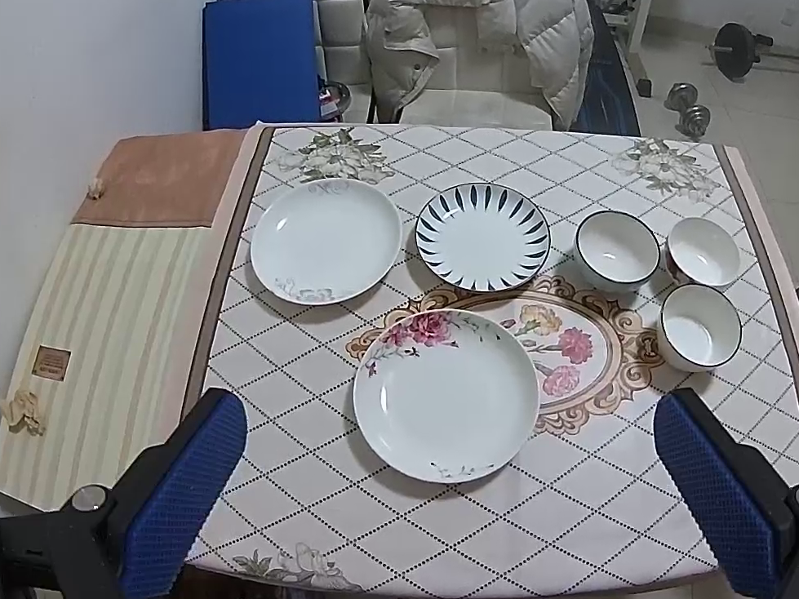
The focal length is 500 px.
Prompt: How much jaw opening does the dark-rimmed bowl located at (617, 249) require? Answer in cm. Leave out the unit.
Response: 12.0

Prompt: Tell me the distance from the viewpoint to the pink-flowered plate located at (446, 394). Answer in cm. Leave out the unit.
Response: 54.5

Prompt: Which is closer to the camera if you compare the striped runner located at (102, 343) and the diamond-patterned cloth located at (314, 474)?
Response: diamond-patterned cloth

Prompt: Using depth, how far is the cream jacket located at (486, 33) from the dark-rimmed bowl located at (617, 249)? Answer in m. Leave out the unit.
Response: 0.756

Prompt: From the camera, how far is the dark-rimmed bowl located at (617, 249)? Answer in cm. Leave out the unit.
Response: 65.9

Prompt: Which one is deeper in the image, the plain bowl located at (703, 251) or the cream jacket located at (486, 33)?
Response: cream jacket

